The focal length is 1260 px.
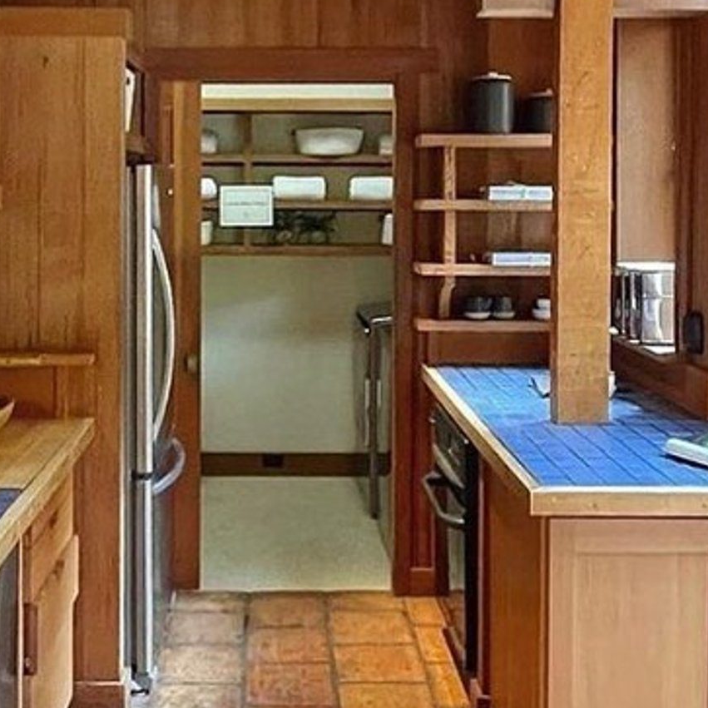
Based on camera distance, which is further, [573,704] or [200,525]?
[200,525]

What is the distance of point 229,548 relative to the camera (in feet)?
18.2

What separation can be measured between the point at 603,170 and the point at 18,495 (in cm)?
172

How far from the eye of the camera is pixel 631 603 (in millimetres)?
2763

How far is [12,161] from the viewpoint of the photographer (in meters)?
3.58

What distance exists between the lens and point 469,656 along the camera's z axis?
3.69 metres

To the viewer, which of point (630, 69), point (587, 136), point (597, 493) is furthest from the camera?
point (630, 69)

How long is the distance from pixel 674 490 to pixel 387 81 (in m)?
2.41

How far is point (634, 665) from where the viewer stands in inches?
109

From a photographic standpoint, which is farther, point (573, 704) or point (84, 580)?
point (84, 580)

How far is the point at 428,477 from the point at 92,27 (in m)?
1.75

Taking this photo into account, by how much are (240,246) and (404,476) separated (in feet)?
7.82

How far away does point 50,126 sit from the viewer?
3564 mm

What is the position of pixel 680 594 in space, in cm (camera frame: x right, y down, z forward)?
(70, 51, 277)

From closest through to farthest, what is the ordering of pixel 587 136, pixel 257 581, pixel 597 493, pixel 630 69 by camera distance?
pixel 597 493, pixel 587 136, pixel 630 69, pixel 257 581

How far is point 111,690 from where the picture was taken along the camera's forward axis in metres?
3.68

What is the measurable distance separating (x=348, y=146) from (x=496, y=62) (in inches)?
84.3

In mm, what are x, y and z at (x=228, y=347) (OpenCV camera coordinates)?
(-695, -37, 6922)

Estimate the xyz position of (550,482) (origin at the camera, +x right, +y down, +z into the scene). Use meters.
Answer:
(0.42, 0.27, 2.72)

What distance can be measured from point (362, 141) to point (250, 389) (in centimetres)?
150

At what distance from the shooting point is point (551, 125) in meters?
3.90

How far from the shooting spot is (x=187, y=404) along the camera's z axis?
4.86 metres

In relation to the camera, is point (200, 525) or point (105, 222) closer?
point (105, 222)
